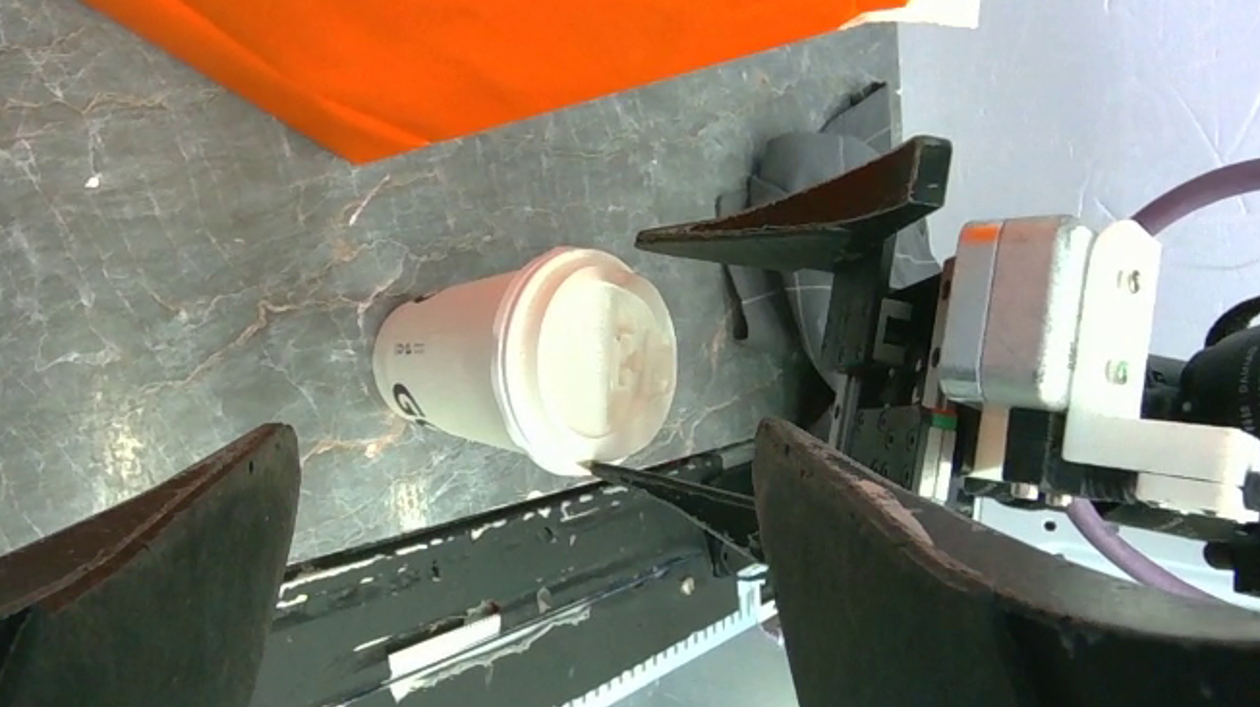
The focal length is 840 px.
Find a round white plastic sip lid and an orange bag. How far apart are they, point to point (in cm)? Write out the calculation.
Round white plastic sip lid: at (584, 373), depth ≈ 31.8 cm
Orange bag: at (431, 6), depth ≈ 23.9 cm
Difference in the image plane ≈ 11.9 cm
Depth difference = 31.8 − 23.9 = 7.9 cm
Distance = √(difference in the image plane² + depth difference²) = √(11.9² + 7.9²) = 14.3 cm
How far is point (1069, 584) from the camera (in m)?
0.080
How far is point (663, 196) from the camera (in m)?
0.542
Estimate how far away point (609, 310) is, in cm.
32.4
